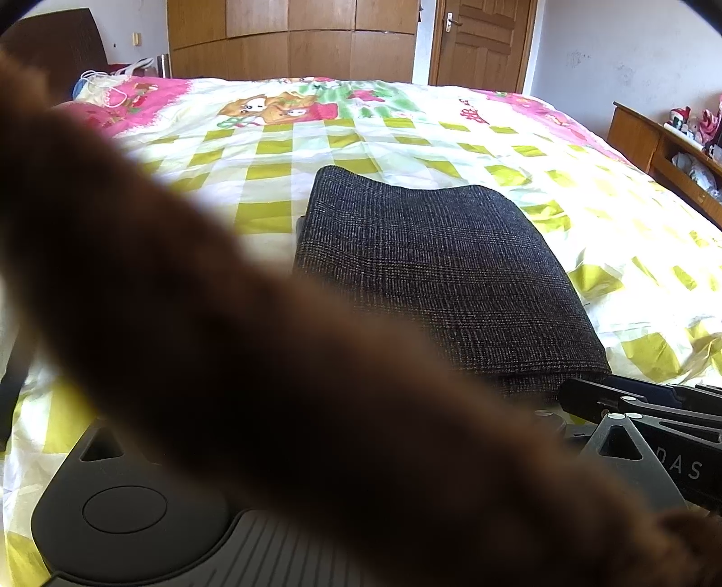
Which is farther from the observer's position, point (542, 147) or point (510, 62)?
point (510, 62)

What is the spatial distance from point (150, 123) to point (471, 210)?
81.5cm

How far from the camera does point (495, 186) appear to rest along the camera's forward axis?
399 millimetres

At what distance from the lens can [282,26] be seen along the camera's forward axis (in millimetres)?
1547

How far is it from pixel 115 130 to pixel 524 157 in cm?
90.8

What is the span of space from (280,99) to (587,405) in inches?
34.49

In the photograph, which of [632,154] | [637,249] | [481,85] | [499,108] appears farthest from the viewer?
[481,85]

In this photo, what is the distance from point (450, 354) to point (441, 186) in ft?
0.841

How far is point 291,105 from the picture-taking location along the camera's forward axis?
0.666m

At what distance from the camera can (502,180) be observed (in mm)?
415

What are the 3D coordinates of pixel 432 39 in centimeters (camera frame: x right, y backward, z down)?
(59.0, -206.8, -224.1)

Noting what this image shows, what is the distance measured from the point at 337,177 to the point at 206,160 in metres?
0.305

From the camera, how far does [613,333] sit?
0.748ft

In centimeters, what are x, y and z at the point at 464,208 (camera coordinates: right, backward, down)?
(8.9, -27.3, -9.0)

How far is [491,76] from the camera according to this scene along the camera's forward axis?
7.580ft

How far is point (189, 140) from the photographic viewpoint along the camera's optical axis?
503mm

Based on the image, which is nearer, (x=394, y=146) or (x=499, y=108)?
(x=394, y=146)

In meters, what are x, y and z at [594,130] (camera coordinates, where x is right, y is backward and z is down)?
(1.678, -1.731, -1.307)

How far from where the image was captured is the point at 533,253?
0.801 feet

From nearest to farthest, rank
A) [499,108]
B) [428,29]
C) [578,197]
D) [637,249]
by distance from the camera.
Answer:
1. [637,249]
2. [578,197]
3. [499,108]
4. [428,29]

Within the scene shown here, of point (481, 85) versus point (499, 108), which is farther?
point (481, 85)

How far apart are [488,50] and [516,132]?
8.436 ft

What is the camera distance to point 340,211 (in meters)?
0.240
